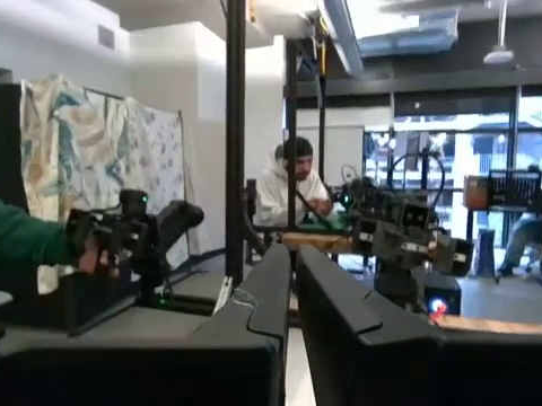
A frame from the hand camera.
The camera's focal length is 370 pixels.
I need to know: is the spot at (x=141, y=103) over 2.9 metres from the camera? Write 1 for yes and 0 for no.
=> 1
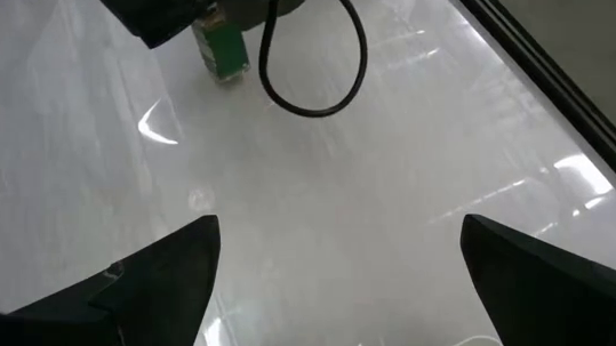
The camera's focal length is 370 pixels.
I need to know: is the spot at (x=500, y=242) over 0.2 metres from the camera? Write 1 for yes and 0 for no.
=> 0
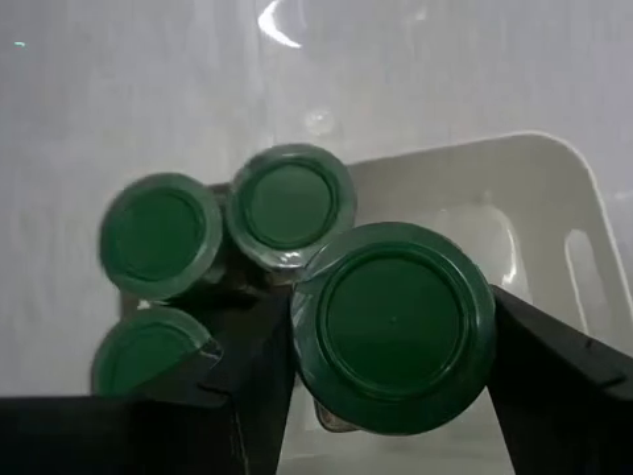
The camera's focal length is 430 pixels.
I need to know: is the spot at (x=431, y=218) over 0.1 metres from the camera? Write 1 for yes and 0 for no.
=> 1
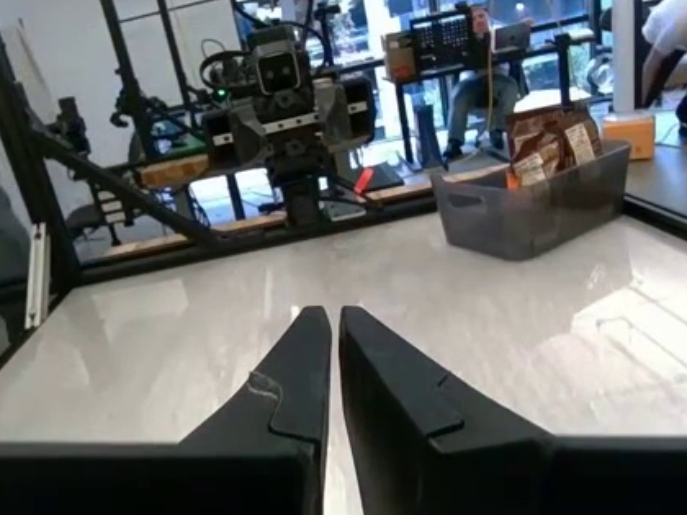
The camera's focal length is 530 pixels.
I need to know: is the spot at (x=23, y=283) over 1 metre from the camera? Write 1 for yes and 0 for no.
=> 0
